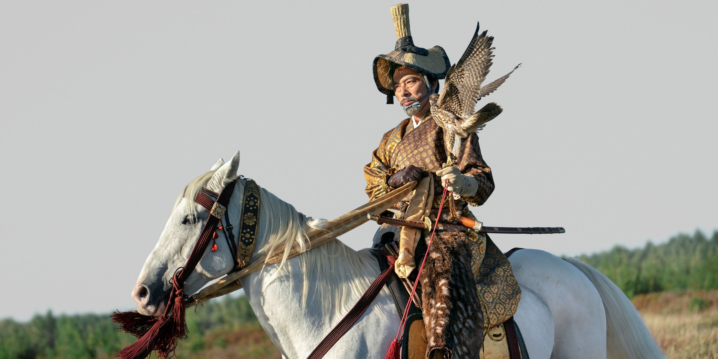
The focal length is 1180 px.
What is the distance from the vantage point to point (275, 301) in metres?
7.63

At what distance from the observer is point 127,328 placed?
7984mm

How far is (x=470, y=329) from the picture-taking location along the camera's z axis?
757cm

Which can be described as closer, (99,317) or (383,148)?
(383,148)

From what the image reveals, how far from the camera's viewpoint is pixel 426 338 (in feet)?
24.8

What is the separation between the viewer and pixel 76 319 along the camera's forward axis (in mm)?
32062

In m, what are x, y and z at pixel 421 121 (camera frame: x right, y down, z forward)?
(0.49, -0.45, 9.13)

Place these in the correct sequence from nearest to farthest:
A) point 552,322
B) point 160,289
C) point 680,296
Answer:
point 160,289, point 552,322, point 680,296

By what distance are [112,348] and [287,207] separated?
65.7ft

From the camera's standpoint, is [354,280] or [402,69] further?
[402,69]

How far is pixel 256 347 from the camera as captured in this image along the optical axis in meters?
26.1

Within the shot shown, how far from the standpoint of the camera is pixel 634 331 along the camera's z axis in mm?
9656

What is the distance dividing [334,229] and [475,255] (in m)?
1.11

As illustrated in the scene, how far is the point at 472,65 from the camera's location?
8.06 meters

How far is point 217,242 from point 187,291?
1.27ft

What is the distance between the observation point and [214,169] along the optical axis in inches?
313

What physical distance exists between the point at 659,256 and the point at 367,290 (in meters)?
33.5

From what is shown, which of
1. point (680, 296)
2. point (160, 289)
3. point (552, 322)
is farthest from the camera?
point (680, 296)

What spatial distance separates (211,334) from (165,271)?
74.1ft

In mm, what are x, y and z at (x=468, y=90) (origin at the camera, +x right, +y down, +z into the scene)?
(750, -607, 8055)

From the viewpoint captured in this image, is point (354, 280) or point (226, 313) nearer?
point (354, 280)

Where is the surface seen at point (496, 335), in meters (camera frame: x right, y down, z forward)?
(0.95, 1.08, 8.13)

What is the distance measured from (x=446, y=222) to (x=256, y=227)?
1.51m
